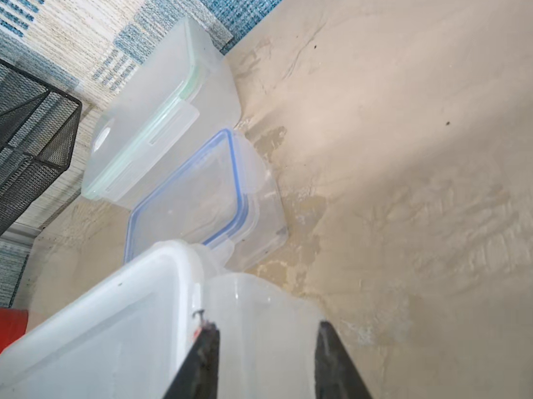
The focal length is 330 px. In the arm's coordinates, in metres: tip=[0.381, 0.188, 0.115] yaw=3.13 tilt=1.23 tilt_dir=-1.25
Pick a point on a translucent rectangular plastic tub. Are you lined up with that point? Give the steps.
Translucent rectangular plastic tub: pixel (228, 174)
Going straight down, the gripper lands at: (411, 379)
Gap right in the picture ≈ -0.073 m
Gap up in the picture ≈ 0.111 m
Picture right, in the arm's axes = (cos(yaw), sin(yaw)) = (cos(3.13), sin(3.13)) = (-1.000, 0.012)
Picture up, in the arm's axes = (-sin(yaw), cos(yaw)) = (-0.012, -1.000)
Move = gap right · picture right + gap up · picture up = -0.073 · (-1.000, 0.012) + 0.111 · (-0.012, -1.000) = (0.072, -0.112) m
Target = tip + move = (0.381, 0.188) + (0.072, -0.112) = (0.453, 0.076) m
Length of the move = √(0.072² + (-0.112)²) = 0.133 m
Lined up (within 0.02 m)? 0.133 ≥ 0.02, so no
